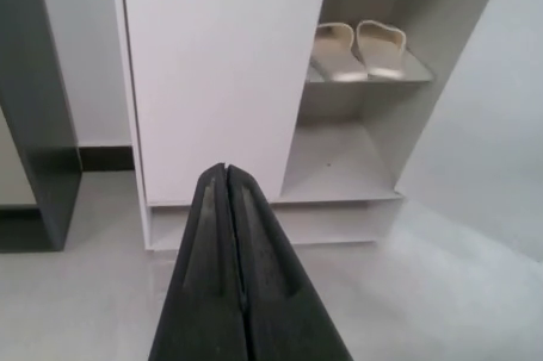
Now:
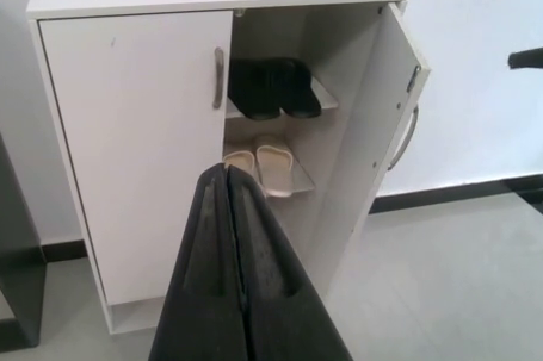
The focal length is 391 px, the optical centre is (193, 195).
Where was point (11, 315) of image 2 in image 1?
[33, 200]
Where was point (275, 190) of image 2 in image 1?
[384, 68]
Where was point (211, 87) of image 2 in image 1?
out of view
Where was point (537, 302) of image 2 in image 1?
out of view
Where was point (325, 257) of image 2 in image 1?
[435, 176]
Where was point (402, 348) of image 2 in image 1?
[526, 318]
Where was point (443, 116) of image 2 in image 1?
out of view
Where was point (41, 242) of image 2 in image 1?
[78, 143]
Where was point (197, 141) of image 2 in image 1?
out of view
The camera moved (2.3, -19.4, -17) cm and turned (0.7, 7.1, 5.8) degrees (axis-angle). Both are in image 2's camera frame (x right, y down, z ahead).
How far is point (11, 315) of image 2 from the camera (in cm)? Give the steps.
In image 1: (33, 200)
Lens distortion: small
Without the rotation = (33, 200) rotated by (-0.7, -7.1, -5.8) degrees = (-25, 225)
Shift in y = 225 - 315 = -90 px
Pixels from centre = 225 - 195 = 30 px
Depth = (focal length * move down - pixels from centre * move ahead) / shift = (391 * (-19.4) - 30 * (-17)) / (-90) = (-7585.4 - (-510)) / (-90) = -7075.4 / (-90) = 78.6 cm
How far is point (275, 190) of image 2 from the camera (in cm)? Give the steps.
In image 1: (384, 68)
Lens distortion: small
Without the rotation = (384, 68) rotated by (-0.7, -7.1, -5.8) degrees = (314, 64)
Shift in y = 64 - 190 = -126 px
Pixels from centre = 64 - 195 = -131 px
Depth = (focal length * move down - pixels from centre * move ahead) / shift = (391 * (-19.4) - (-131) * (-17)) / (-126) = (-7585.4 - 2227) / (-126) = -9812.4 / (-126) = 77.9 cm
